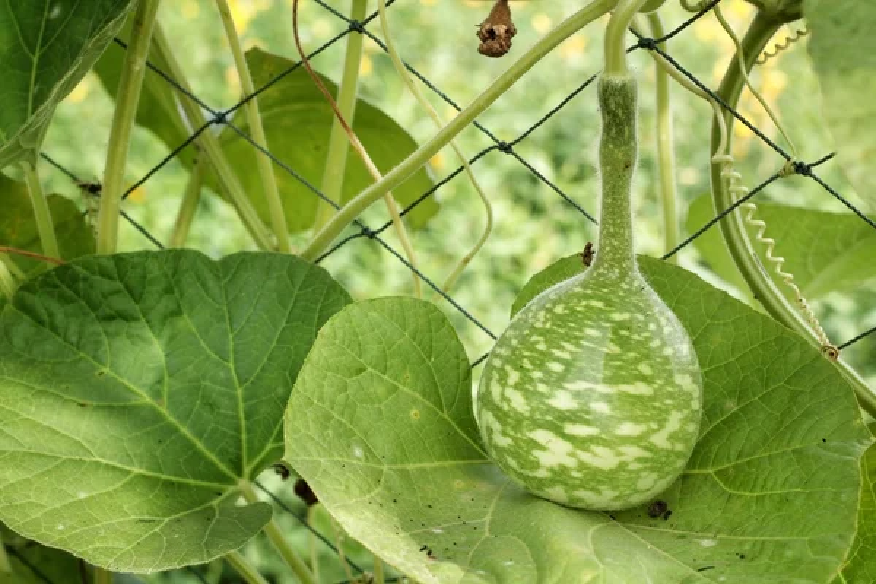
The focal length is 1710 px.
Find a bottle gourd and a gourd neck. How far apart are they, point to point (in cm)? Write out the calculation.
Bottle gourd: at (596, 364), depth ~ 85.6 cm
Gourd neck: at (616, 174), depth ~ 85.7 cm
Offset in the image plane ~ 9.6 cm
Depth offset = 85.7 - 85.6 = 0.1 cm
Distance = sqrt(offset in the image plane**2 + depth offset**2) = sqrt(9.6**2 + 0.1**2) = 9.6 cm
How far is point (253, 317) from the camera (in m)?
1.044
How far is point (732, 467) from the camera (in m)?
0.906
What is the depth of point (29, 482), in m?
0.976
